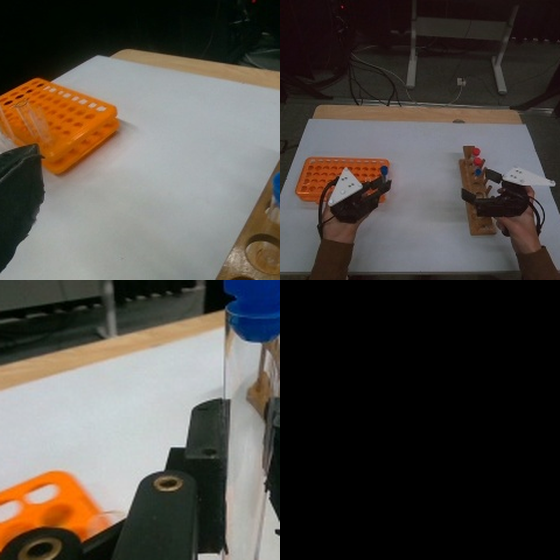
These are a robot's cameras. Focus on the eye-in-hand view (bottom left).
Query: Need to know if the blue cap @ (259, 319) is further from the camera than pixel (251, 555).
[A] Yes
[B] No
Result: [B] No
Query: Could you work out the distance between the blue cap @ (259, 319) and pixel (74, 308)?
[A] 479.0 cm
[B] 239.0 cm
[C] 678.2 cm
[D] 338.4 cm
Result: [B] 239.0 cm
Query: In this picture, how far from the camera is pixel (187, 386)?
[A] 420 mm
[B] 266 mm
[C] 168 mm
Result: [A] 420 mm
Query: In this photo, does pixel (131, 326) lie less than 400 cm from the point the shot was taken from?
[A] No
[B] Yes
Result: [B] Yes
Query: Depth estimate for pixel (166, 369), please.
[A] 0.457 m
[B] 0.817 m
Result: [A] 0.457 m
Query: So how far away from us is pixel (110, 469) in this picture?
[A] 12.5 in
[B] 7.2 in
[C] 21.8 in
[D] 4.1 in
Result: [A] 12.5 in
